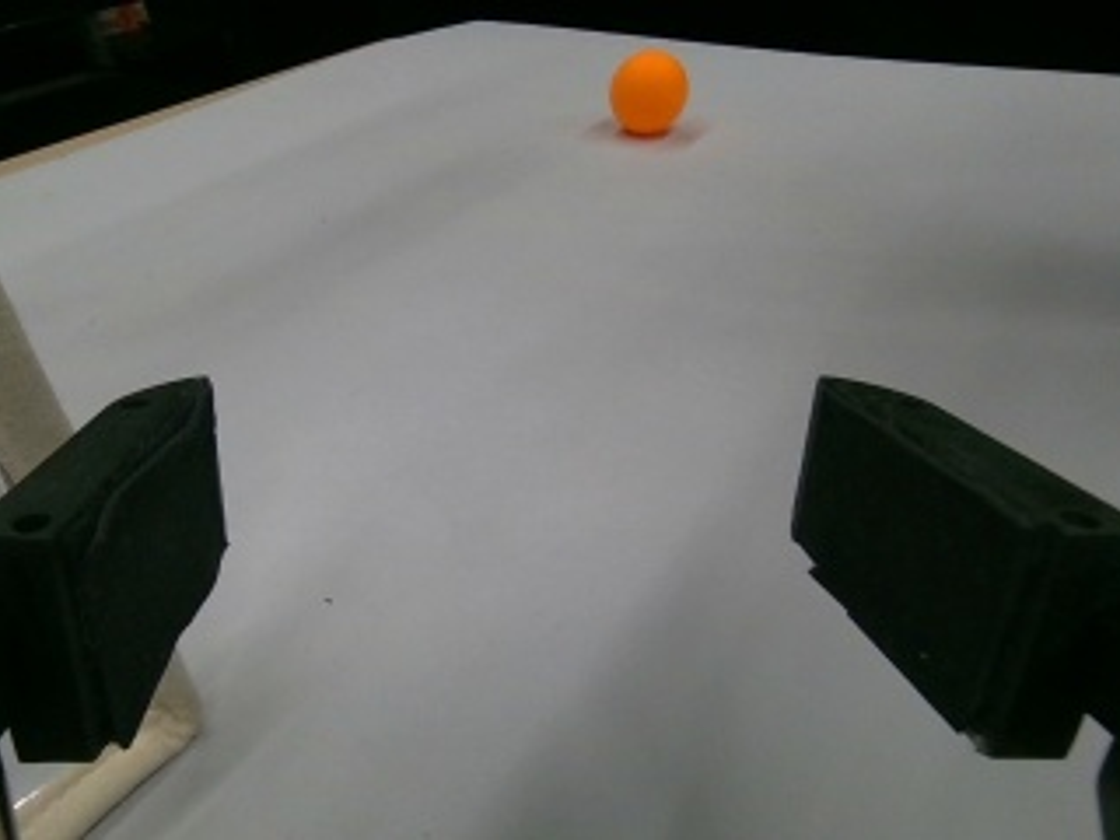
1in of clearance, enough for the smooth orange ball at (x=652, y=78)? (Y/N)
N.
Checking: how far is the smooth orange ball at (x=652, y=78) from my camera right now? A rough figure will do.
Around 15in.
